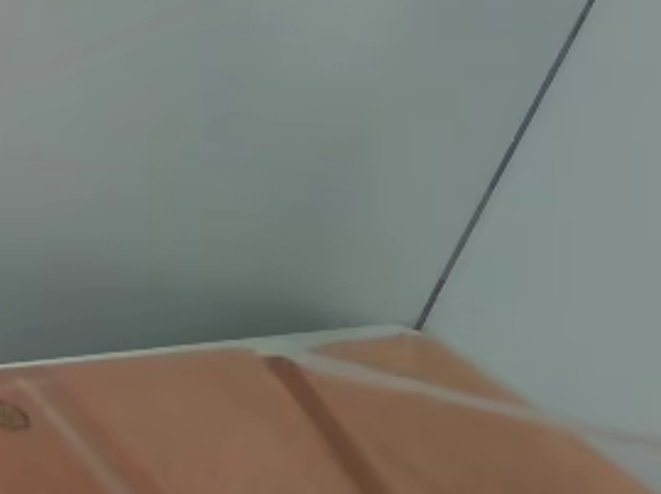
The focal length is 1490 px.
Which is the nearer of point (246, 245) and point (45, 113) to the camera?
point (45, 113)

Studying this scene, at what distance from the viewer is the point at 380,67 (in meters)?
0.795

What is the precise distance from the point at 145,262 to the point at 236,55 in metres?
0.125

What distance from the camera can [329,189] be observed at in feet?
2.702

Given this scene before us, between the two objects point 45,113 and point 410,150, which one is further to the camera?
point 410,150

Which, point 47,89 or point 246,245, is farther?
point 246,245

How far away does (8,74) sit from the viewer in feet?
2.282

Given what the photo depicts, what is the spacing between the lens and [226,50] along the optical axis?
74.4 cm

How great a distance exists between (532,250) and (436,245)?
0.056 metres

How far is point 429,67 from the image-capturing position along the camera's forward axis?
0.809 meters

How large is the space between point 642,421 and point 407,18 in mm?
255

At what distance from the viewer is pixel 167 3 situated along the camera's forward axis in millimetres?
715

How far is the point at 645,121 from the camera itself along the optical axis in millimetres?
820

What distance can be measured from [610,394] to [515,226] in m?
0.109

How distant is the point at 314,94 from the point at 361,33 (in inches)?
1.55

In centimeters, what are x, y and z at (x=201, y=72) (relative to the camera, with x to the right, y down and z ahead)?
(-6.4, -8.8, 74.5)

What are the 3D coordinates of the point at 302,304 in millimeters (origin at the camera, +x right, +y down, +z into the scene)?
(-16, 33, 861)

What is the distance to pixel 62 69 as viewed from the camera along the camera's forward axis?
2.321 ft

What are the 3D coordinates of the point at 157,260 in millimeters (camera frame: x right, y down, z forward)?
(-92, 7, 796)

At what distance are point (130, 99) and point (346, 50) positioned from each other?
119mm

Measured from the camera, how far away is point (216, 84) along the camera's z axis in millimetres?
753
